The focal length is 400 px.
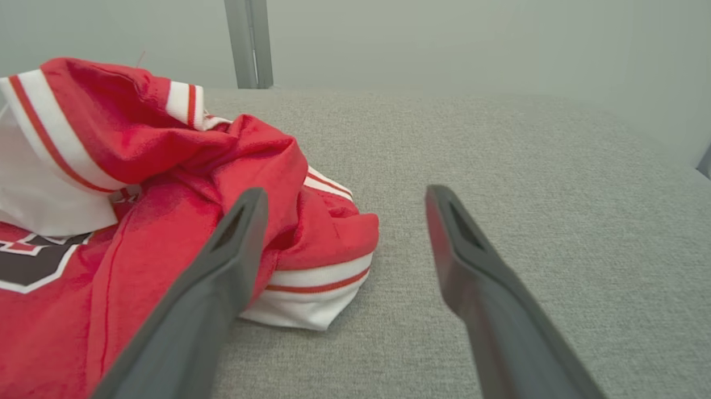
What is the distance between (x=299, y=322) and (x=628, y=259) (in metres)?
0.21

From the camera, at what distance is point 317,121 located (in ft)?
1.24

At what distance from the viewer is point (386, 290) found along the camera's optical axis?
0.23 m

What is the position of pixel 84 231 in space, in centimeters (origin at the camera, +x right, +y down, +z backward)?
(-14.4, 1.8, -20.3)

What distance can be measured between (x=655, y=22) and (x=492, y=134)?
592mm

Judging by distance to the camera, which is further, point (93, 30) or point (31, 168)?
point (93, 30)

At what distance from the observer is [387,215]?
0.901 ft

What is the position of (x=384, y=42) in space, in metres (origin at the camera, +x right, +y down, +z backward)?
(0.054, -0.295, -0.728)

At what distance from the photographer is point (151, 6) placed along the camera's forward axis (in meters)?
0.66

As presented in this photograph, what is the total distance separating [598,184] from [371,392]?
249 millimetres

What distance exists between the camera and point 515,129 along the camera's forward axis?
392 millimetres

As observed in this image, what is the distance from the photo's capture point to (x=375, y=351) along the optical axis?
0.662 feet

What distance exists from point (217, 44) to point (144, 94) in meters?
0.60

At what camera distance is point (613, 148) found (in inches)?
14.68

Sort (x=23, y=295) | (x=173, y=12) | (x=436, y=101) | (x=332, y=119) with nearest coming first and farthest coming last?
1. (x=23, y=295)
2. (x=332, y=119)
3. (x=436, y=101)
4. (x=173, y=12)

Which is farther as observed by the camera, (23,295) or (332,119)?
(332,119)

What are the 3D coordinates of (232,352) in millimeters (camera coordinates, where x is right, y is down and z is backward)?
(-60, 74, -195)

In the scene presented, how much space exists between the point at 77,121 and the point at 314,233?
0.11 metres

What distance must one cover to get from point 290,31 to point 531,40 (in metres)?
0.45

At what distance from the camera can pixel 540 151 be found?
0.36 meters

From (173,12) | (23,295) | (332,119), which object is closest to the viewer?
(23,295)

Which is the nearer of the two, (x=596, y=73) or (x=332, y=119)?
(x=332, y=119)

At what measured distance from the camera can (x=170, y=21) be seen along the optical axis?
26.84 inches
